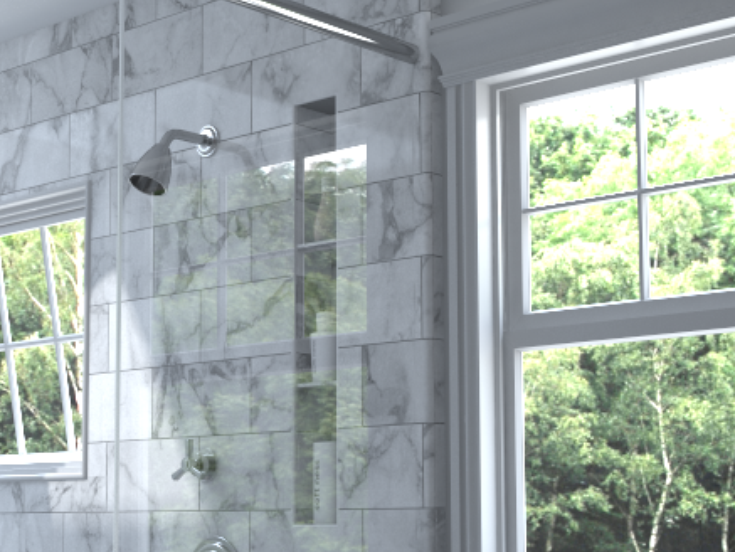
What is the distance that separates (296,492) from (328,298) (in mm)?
1010

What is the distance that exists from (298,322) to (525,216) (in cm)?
332

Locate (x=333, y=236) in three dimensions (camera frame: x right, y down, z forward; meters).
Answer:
(-0.14, -0.17, 6.45)

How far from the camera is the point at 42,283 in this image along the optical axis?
6.28m

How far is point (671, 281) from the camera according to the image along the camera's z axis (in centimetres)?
1533

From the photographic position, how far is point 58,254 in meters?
6.33

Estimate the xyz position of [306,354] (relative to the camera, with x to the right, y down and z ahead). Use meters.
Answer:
(-0.25, 0.32, 6.08)

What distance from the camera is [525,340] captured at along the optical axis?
280 cm

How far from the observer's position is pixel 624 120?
1611 centimetres

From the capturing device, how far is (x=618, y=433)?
14.9 meters

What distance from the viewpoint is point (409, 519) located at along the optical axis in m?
5.78

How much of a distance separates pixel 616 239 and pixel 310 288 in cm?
985

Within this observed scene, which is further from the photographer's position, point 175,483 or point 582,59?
point 175,483

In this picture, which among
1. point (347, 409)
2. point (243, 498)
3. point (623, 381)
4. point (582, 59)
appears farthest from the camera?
point (623, 381)

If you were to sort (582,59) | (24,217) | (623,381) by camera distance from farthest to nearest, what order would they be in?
1. (623,381)
2. (24,217)
3. (582,59)

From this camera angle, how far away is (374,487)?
5.79 m

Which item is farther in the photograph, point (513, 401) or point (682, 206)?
point (682, 206)

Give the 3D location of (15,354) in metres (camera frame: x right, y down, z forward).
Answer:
(-1.43, 0.32, 6.15)

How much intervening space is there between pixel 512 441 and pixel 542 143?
13729 millimetres

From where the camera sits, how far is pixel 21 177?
645cm

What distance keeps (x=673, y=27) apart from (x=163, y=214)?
13.1ft

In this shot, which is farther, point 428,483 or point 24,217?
point 24,217

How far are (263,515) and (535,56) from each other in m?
3.15
